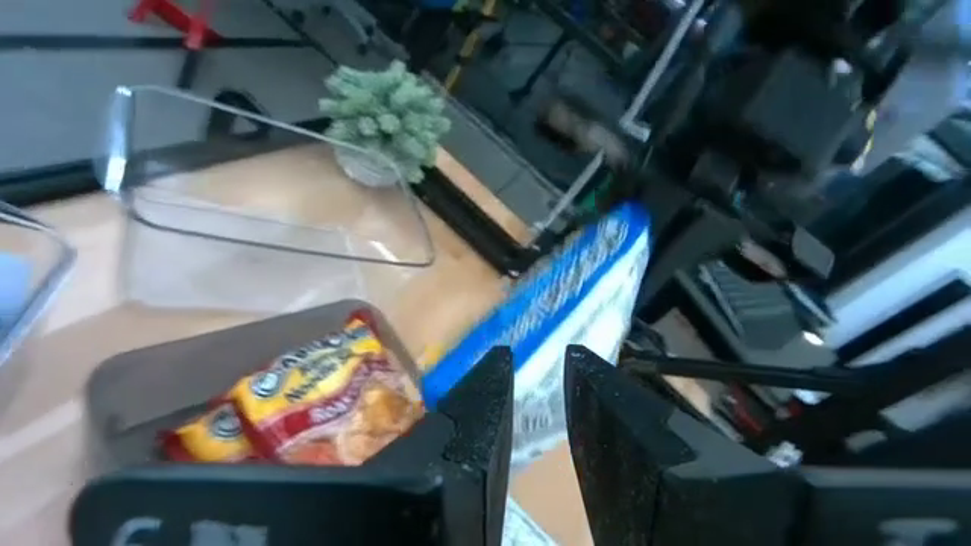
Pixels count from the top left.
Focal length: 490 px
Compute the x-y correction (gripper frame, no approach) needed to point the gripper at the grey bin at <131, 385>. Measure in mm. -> left 255 mm; down 127 mm
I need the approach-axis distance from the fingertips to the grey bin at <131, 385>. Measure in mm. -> roughly 188 mm
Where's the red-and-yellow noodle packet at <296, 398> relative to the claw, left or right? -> left
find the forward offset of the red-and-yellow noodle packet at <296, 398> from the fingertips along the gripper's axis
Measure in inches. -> roughly 6.8 in
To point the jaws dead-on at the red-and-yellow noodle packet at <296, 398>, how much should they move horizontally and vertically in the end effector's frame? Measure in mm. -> left 135 mm; down 124 mm
